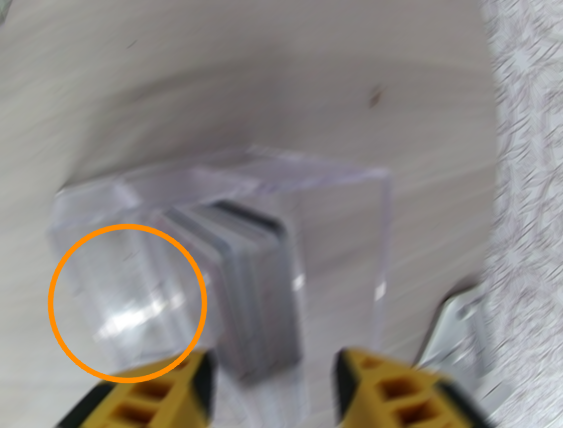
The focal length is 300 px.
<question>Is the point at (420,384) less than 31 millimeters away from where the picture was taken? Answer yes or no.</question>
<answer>No</answer>
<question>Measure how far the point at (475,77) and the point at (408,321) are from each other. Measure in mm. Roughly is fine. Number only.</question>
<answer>186</answer>
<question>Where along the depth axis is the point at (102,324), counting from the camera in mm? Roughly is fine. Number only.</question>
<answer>123</answer>
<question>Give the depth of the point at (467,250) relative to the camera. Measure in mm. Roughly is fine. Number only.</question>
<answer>198</answer>
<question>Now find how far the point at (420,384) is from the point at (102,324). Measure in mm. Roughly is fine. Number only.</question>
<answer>142</answer>
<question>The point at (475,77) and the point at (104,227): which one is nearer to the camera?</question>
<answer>point at (104,227)</answer>
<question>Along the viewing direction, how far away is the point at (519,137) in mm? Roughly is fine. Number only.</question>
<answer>205</answer>
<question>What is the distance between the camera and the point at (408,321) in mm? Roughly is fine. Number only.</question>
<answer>198</answer>
